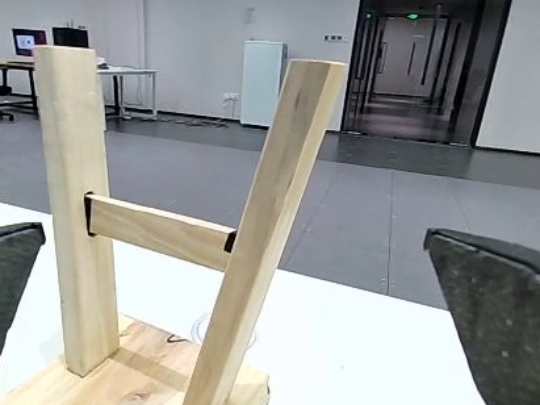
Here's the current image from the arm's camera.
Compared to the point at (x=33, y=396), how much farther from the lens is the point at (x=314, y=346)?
109mm
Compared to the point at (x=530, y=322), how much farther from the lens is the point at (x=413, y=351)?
298mm
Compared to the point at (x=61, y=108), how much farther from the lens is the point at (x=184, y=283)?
193mm
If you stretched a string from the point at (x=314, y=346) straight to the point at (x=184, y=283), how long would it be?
157mm
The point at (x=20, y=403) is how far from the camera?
240mm
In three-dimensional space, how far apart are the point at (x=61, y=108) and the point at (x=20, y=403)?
187mm
